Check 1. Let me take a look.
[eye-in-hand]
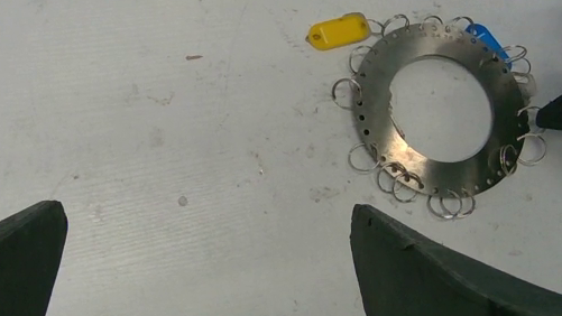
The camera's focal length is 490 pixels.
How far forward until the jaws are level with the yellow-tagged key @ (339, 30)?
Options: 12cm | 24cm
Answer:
24cm
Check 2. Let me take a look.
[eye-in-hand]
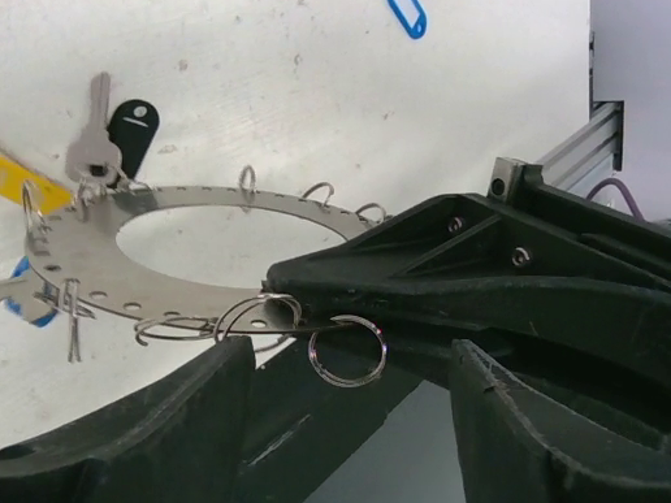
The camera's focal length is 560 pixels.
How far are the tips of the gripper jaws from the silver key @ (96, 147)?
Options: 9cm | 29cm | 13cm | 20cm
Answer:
20cm
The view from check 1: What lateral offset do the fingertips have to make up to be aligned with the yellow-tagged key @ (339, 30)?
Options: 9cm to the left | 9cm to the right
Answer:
9cm to the right
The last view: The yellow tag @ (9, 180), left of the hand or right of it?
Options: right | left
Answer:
left
